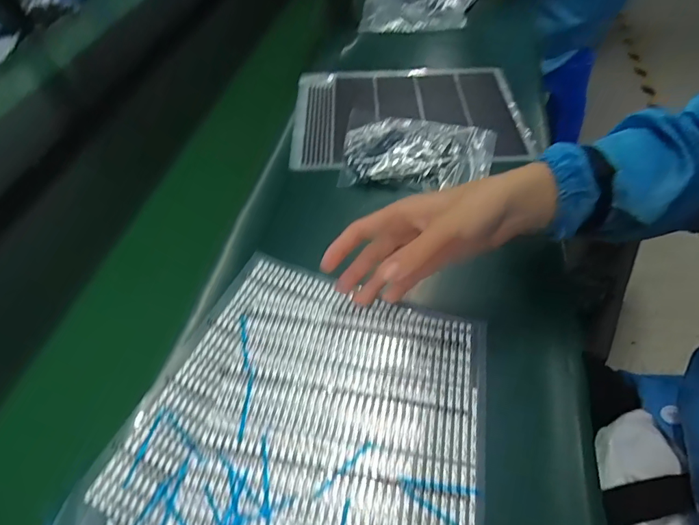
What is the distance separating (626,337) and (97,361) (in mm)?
1203

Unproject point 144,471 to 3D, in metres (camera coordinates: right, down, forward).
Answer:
(-0.157, 0.160, 0.349)

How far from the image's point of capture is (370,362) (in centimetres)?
40.2

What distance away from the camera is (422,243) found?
0.345 metres

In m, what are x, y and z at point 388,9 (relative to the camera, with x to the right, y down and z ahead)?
(0.078, -0.503, 0.908)

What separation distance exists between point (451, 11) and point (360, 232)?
65.9cm

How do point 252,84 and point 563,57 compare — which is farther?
point 563,57

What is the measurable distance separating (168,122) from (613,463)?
1.660 metres

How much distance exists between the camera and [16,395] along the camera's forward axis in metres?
0.475

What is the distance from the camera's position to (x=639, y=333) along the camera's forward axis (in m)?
1.168

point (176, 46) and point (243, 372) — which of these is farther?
point (176, 46)

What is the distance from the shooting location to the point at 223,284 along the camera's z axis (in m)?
0.479

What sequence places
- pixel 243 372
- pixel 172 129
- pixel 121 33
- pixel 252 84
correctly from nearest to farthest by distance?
pixel 243 372
pixel 252 84
pixel 121 33
pixel 172 129

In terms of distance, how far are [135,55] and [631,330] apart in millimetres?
1698

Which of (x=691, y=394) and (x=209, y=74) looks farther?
(x=209, y=74)

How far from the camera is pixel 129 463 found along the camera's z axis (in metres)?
0.352

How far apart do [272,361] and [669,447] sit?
373 mm

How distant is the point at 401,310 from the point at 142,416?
0.241 metres

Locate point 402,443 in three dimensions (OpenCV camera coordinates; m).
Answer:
(0.041, 0.140, 0.354)

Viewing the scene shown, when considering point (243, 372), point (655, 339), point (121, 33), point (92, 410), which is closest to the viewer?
point (243, 372)

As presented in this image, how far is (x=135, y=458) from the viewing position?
35.5 centimetres

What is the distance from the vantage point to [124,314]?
525 mm

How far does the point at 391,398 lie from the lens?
1.237 feet
